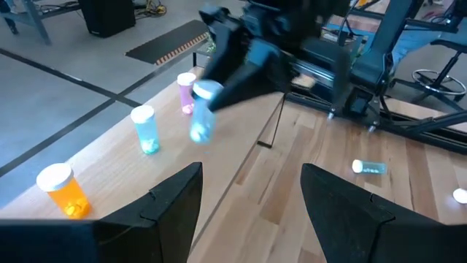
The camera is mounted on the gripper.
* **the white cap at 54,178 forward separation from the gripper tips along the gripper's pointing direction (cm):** 8.4
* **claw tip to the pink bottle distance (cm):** 27.4
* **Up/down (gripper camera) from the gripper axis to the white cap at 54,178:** down
